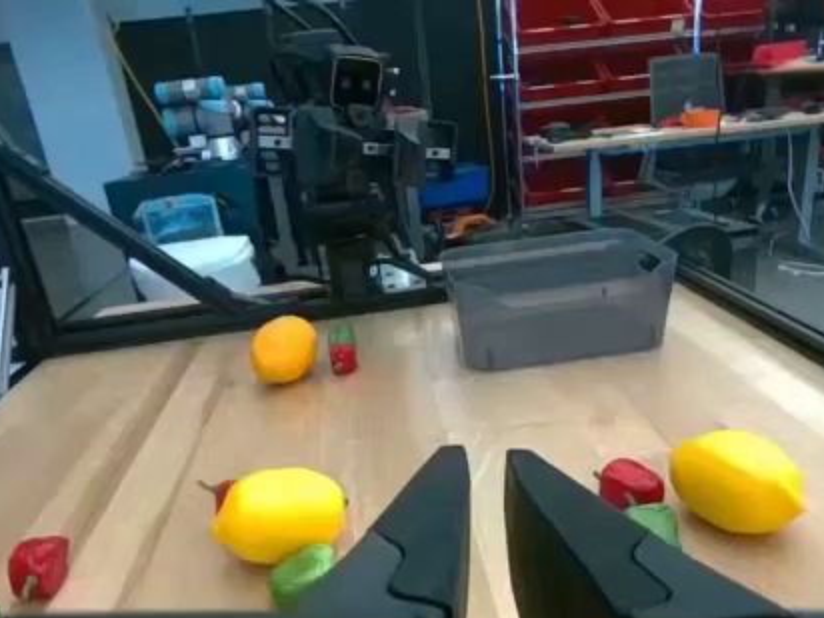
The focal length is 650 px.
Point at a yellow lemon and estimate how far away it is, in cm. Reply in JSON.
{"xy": [735, 473], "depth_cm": 32.6}
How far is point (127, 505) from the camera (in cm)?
43.3
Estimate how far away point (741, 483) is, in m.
0.32
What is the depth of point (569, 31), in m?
3.50
